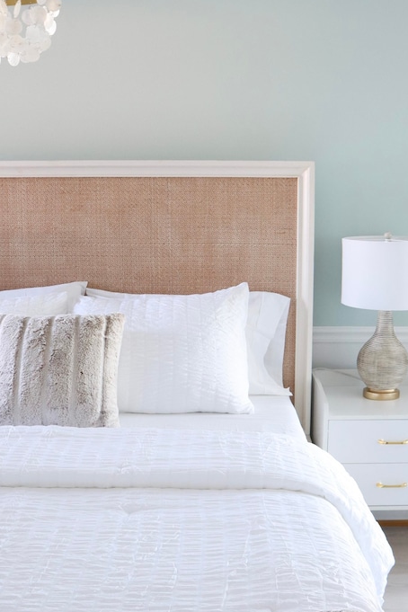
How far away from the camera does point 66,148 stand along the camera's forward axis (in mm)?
2888

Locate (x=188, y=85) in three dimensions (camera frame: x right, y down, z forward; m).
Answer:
(-0.06, -0.90, 2.83)

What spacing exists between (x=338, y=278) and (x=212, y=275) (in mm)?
550

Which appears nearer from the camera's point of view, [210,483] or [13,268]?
[210,483]

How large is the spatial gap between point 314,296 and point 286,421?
2.41 feet

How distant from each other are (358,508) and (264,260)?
121cm

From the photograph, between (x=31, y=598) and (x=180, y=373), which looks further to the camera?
(x=180, y=373)

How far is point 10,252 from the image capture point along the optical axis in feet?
9.31

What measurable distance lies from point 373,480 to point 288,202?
1111 millimetres

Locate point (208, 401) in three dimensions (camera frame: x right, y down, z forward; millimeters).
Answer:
(14, 324, 2400)

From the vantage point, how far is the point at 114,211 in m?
2.80

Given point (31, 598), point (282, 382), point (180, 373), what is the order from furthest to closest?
point (282, 382) > point (180, 373) > point (31, 598)

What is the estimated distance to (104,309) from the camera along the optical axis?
256 cm

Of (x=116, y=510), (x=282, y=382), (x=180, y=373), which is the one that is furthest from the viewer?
(x=282, y=382)

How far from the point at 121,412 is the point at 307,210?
107 centimetres

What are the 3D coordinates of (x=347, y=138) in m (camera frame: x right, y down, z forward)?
(0.59, -0.69, 2.86)

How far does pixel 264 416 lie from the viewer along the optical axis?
2436mm

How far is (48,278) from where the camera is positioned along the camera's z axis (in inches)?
112

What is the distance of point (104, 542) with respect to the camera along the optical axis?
1494mm

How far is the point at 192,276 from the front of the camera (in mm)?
2817

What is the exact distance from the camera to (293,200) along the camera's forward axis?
2.78 meters

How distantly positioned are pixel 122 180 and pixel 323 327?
104 cm

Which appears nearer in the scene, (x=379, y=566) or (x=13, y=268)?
(x=379, y=566)
